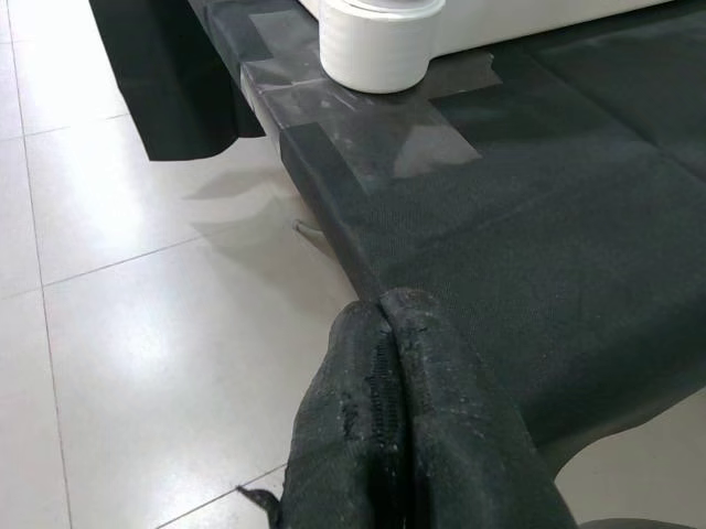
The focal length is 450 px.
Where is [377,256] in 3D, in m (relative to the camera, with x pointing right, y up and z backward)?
(0.009, 0.002, -0.192)

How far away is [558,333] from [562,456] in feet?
0.16

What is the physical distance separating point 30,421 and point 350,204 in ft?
3.14

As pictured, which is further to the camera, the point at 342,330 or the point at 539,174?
the point at 539,174

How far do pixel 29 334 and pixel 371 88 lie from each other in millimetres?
1048

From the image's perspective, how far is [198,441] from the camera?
2.816 feet

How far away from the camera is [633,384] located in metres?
0.17

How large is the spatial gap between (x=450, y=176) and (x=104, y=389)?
93.8cm

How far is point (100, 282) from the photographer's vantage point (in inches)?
41.94

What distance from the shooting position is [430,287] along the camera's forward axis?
18.2 cm

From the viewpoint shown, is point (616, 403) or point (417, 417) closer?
point (417, 417)

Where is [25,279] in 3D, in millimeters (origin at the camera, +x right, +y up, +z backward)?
(-790, -47, -1051)

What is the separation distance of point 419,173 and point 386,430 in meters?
0.18

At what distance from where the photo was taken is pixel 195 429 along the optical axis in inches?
34.37

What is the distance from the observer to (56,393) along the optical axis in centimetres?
88.8

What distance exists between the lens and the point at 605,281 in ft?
0.61

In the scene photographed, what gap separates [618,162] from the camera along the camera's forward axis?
231mm

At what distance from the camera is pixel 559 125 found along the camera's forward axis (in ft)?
0.82

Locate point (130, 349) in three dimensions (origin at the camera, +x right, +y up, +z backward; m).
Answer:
(-0.495, -0.197, -0.967)

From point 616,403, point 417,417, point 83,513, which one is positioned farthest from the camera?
point 83,513

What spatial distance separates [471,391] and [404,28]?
8.70 inches

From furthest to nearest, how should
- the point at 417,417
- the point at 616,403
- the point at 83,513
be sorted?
1. the point at 83,513
2. the point at 616,403
3. the point at 417,417
